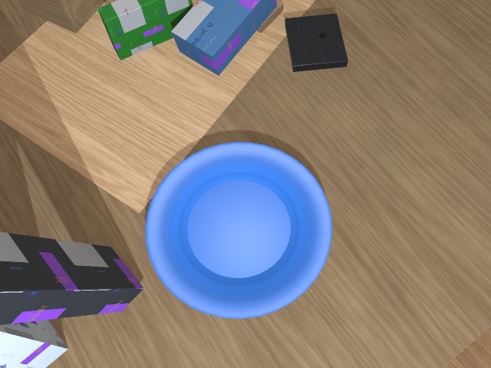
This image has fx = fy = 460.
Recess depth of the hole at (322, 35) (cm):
0.9
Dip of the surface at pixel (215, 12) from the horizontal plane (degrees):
8
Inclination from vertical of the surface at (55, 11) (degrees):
0
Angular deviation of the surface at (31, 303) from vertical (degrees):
0
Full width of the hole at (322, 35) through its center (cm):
0.9
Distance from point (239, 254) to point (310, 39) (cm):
27.9
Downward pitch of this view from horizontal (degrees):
65
